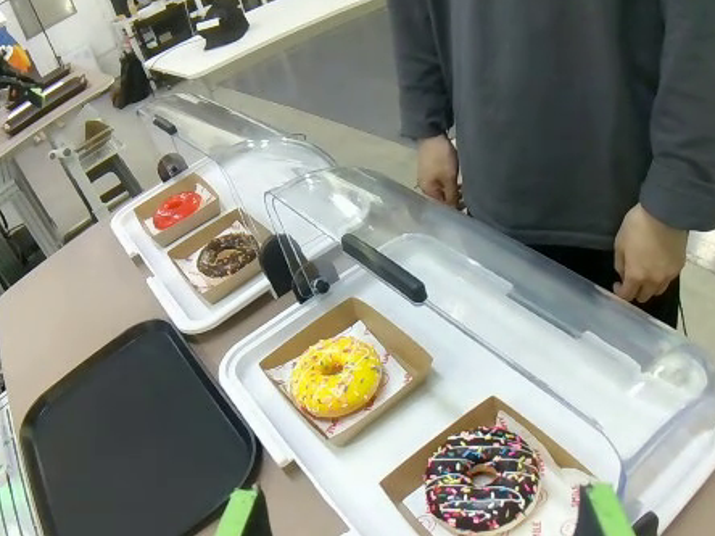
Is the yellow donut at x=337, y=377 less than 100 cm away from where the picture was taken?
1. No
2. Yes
2
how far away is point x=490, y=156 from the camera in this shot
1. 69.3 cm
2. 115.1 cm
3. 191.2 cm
1
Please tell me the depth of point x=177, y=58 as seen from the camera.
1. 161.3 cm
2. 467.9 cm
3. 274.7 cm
1
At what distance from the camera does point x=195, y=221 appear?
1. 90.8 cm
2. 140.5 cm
1
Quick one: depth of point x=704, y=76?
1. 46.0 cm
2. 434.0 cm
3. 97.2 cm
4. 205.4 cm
1
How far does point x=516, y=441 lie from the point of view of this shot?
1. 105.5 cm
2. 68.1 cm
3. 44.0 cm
3
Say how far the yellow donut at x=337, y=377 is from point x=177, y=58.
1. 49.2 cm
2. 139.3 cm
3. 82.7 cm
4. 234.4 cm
2
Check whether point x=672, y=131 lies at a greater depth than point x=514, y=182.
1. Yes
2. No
2
